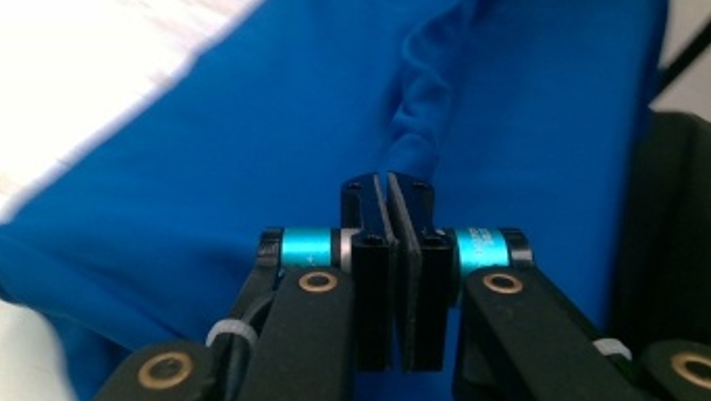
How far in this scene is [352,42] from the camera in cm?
20.5

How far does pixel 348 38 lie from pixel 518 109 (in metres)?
0.081

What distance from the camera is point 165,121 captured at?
0.181 metres

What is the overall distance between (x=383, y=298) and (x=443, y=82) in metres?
0.127

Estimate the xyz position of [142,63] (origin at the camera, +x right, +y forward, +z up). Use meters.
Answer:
(-0.095, 0.200, 0.061)

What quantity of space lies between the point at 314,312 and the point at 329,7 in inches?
7.24

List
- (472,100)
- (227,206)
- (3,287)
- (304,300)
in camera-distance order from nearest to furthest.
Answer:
(304,300) < (3,287) < (227,206) < (472,100)

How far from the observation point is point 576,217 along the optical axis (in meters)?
0.157

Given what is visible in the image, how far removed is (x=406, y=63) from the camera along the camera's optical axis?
0.626ft

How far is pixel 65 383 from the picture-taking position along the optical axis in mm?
125

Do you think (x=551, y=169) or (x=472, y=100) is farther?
(x=472, y=100)

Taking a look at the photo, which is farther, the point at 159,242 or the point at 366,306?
the point at 159,242

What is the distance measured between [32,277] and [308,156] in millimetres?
98

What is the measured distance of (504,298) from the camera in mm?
71

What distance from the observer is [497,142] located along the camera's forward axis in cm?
17.7

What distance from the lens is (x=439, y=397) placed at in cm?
11.0

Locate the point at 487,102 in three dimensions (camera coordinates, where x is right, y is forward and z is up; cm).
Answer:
(5.5, 18.9, 4.0)

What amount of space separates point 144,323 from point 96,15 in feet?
0.562

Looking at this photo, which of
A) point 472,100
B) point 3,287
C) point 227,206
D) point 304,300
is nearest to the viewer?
point 304,300

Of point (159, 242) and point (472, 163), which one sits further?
point (472, 163)

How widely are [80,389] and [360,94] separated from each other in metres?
0.141

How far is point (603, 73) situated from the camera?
19.3cm

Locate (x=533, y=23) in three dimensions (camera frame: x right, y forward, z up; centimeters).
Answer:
(8.2, 21.2, 8.2)
